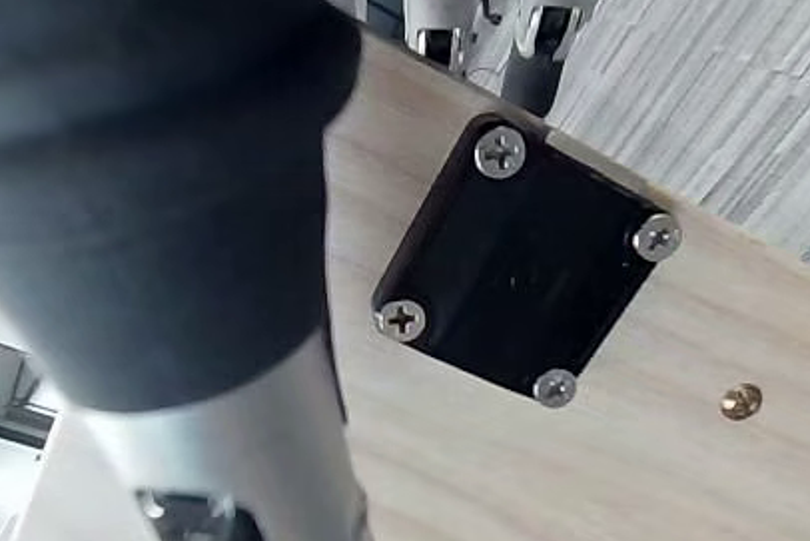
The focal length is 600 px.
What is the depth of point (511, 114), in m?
0.10
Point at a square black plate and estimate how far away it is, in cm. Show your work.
Position in the image: (527, 260)
Edges: (467, 371), (590, 152)
Size in pixels = √((590 - 467)² + (371 - 152)²) = 251 px
Physical size ≈ 4.6 cm
Distance = focal length · physical size / size in pixels = 600 · 4.6 / 251 = 11.0 cm
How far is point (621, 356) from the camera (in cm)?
12.2
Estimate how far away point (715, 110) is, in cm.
120.5
